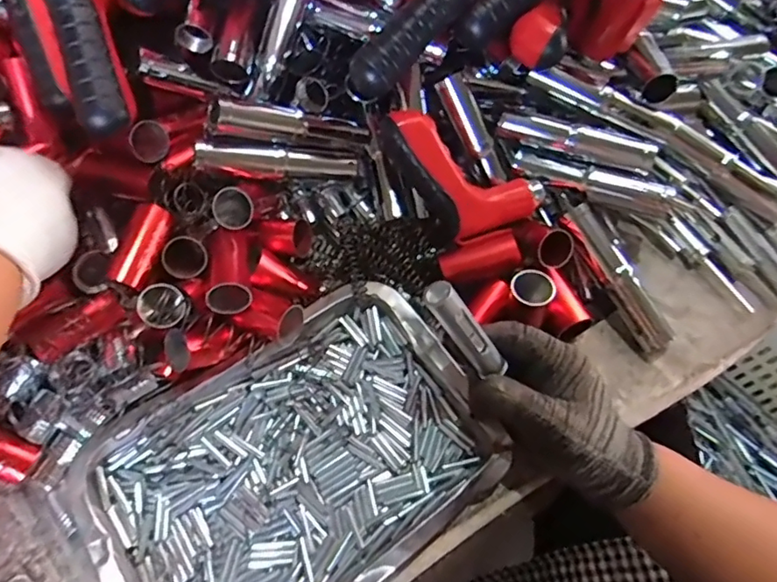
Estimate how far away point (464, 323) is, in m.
0.325
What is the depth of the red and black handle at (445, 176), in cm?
42.6
